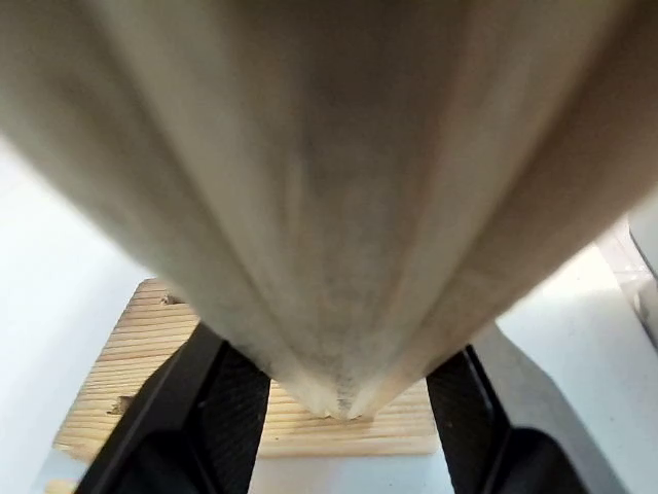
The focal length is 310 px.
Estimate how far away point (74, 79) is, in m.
0.035
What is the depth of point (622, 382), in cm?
18.8
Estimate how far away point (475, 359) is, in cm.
6.1
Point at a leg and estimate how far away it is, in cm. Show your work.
Pixel: (329, 207)
Opposite edges: (78, 208), (631, 208)
Apparent span = 631 - 78 = 553 px
True span ≈ 7.9 cm
Depth = focal length * true span / apparent span = 310 * 7.9 / 553 = 4.4 cm
